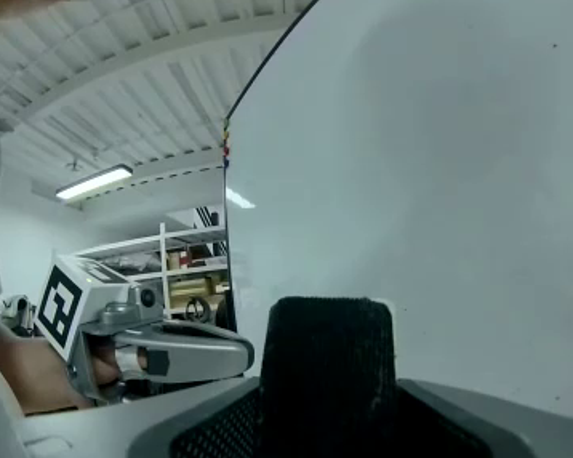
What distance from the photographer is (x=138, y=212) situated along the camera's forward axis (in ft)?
11.82

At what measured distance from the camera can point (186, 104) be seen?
7.816 feet

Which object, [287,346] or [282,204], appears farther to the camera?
[282,204]

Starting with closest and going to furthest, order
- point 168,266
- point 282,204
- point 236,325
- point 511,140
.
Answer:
1. point 511,140
2. point 282,204
3. point 236,325
4. point 168,266

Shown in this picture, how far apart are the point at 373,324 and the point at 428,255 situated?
0.17 metres

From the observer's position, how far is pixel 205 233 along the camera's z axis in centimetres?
304.5

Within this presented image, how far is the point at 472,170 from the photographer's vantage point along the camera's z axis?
0.628 feet

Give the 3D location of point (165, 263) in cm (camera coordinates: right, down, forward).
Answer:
(-135.9, 35.8, 262.9)

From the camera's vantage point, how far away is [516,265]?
149mm

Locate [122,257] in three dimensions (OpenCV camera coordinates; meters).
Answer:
(-2.600, 0.379, 3.562)

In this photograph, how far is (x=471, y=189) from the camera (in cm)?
19.2

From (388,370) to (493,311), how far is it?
16.5 centimetres

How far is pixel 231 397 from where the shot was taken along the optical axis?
0.251 ft

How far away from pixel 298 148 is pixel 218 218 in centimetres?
362.4

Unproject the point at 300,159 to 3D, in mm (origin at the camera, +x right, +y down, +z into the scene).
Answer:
(23, -127, 439)

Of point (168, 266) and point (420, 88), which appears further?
point (168, 266)

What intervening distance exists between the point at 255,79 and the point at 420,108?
1.906ft

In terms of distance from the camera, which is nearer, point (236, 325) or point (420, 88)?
point (420, 88)

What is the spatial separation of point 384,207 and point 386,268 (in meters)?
0.07

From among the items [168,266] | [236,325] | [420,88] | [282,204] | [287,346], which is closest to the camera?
[287,346]

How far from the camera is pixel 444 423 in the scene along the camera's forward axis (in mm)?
51

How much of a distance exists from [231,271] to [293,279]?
0.34m

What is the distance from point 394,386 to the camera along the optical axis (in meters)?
0.08
